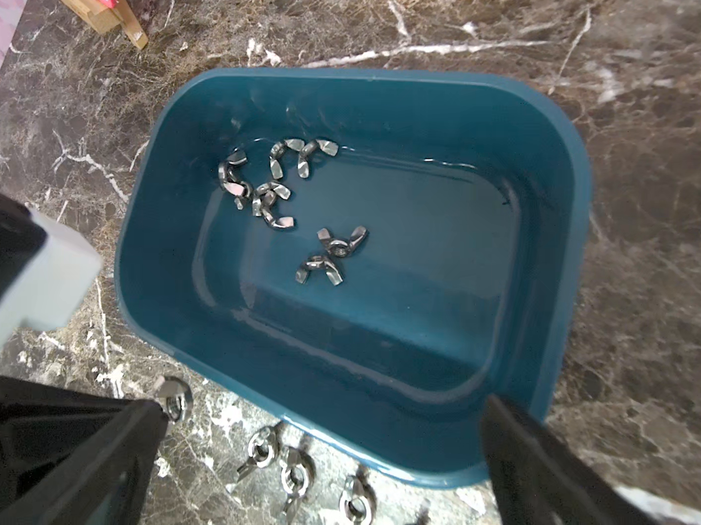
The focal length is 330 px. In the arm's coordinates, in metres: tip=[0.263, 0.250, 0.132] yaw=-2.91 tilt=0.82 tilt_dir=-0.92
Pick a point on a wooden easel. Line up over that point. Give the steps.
Wooden easel: pixel (101, 16)
Going straight down, the gripper lands at: (393, 372)
Gap right in the picture ≈ -0.245 m
Gap up in the picture ≈ 0.285 m
Picture right, in the arm's axes = (cos(yaw), sin(yaw)) = (cos(-2.91), sin(-2.91)) = (-0.973, -0.230)
Picture up, in the arm's axes = (-sin(yaw), cos(yaw)) = (0.230, -0.973)
Move = gap right · picture right + gap up · picture up = -0.245 · (-0.973, -0.230) + 0.285 · (0.230, -0.973) = (0.304, -0.221) m
Target = tip + move = (0.263, 0.250) + (0.304, -0.221) = (0.567, 0.029) m
Distance to move = √(0.304² + (-0.221)²) = 0.376 m
Lined up to begin with (within 0.02 m)? 0.376 ≥ 0.02, so no
